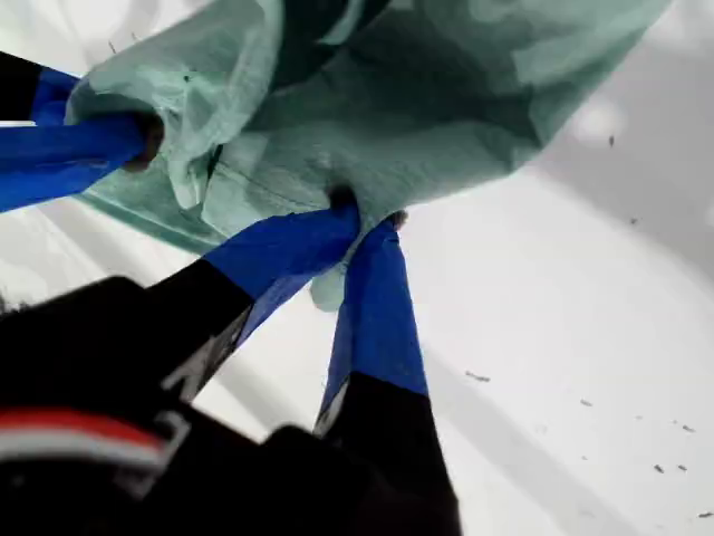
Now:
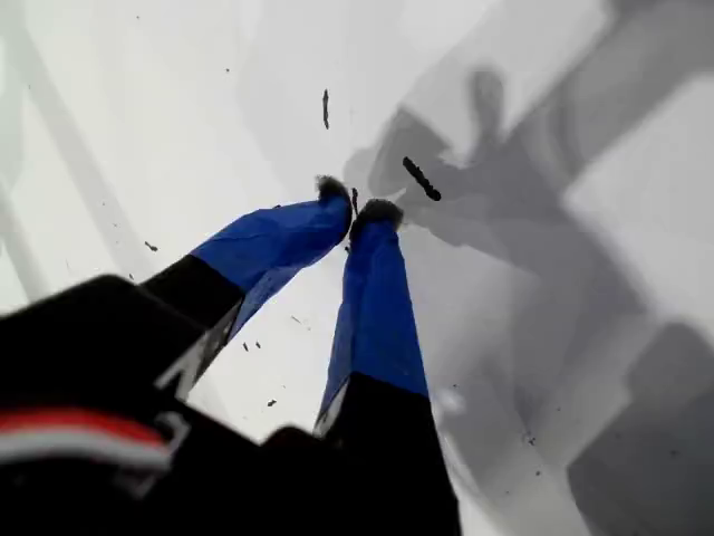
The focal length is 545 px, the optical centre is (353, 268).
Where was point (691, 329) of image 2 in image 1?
out of view
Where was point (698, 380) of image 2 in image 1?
out of view
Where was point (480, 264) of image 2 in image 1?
out of view
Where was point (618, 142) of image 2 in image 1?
out of view
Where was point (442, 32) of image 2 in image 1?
out of view
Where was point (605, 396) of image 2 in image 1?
out of view
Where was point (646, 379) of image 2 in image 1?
out of view
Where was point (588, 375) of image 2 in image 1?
out of view
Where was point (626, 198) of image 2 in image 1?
out of view
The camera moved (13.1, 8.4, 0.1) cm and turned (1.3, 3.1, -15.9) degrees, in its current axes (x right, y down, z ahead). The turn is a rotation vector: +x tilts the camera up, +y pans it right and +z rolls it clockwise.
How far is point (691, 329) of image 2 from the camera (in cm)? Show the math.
Match in image 1: out of view, so can't triangulate
Depth by eye ≈ 12.4 cm
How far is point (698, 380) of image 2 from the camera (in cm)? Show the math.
Match in image 1: out of view, so can't triangulate
Depth by eye ≈ 12.7 cm
